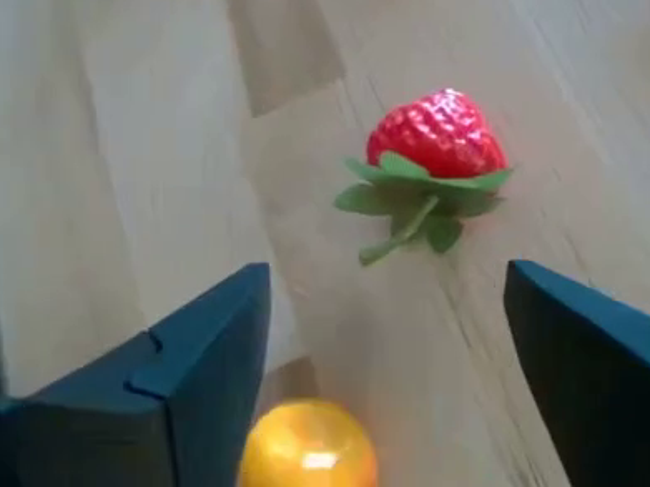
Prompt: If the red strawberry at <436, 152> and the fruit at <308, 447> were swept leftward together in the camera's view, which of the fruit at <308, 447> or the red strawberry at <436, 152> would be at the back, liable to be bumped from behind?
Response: the red strawberry

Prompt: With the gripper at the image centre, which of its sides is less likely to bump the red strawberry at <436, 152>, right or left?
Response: left

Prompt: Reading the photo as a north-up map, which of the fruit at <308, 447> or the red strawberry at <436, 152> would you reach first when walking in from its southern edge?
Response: the fruit

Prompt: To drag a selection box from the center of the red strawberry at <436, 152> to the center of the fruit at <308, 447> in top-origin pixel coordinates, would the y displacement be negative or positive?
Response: positive

